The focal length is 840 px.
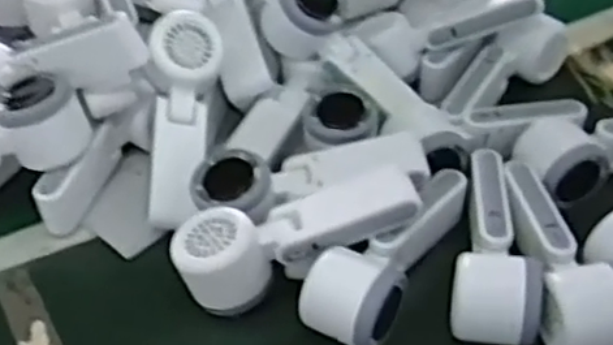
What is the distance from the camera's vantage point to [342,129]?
649 millimetres

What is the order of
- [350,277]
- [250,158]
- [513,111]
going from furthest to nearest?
[513,111] → [250,158] → [350,277]

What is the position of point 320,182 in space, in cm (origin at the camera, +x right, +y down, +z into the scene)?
(1.0, 0.8, 59.6)

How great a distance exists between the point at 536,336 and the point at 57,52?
40.0 cm

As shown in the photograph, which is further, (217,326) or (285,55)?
(285,55)

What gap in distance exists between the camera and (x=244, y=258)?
0.55m

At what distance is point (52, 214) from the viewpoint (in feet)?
2.09

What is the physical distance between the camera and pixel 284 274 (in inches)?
23.27

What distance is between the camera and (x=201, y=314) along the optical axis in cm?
58.4

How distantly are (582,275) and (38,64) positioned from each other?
0.42m

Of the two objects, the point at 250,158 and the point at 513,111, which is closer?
the point at 250,158

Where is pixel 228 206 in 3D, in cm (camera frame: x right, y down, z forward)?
(-5.4, 2.4, 58.8)

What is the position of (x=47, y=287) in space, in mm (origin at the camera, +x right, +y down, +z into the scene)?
(-184, 82, 602)

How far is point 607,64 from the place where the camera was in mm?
775

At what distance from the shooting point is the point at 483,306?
528 millimetres

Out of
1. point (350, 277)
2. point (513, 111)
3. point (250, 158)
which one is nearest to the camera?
point (350, 277)

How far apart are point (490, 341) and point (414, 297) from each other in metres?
0.07

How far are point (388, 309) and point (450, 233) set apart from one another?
10.4 centimetres

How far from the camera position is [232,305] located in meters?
0.57

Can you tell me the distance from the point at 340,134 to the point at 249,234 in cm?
13.3

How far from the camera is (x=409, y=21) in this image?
0.74 metres

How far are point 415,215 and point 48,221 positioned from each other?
276 millimetres

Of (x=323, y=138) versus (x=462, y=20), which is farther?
(x=462, y=20)
